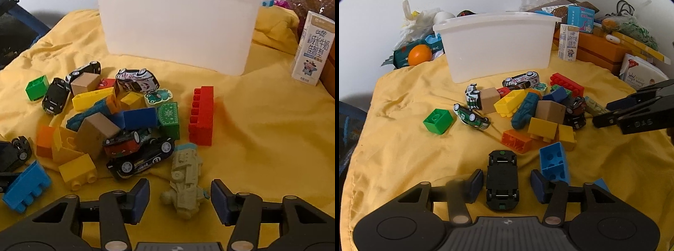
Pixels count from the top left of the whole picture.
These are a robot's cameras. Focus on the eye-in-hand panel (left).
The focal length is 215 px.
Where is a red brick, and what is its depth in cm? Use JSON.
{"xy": [200, 115], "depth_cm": 20.6}
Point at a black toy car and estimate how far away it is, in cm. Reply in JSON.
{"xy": [14, 154], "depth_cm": 17.0}
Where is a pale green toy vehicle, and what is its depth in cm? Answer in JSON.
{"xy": [186, 182], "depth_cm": 16.2}
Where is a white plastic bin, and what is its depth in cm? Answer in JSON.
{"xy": [177, 26], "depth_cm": 26.8}
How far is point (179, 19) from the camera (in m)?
0.258
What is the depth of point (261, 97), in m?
0.262
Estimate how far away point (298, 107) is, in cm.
24.8
